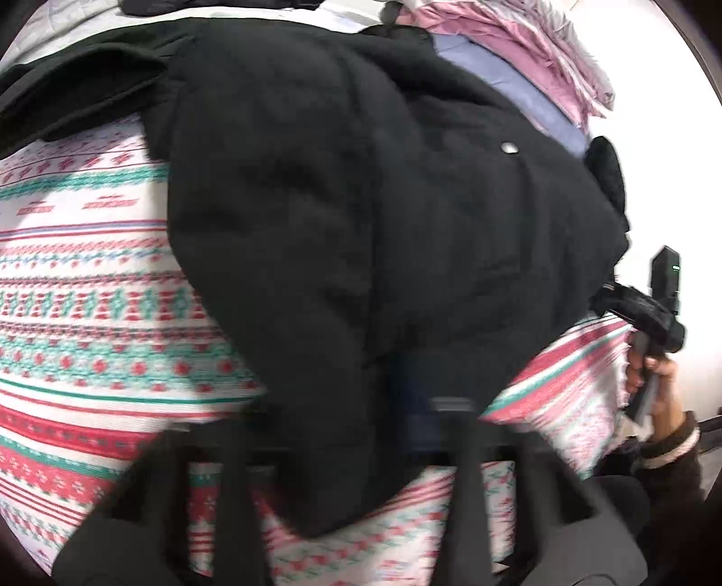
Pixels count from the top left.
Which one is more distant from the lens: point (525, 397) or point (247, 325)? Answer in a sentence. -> Point (525, 397) lies farther out.
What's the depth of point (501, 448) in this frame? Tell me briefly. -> Maybe 60 mm.
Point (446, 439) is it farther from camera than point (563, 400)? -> No
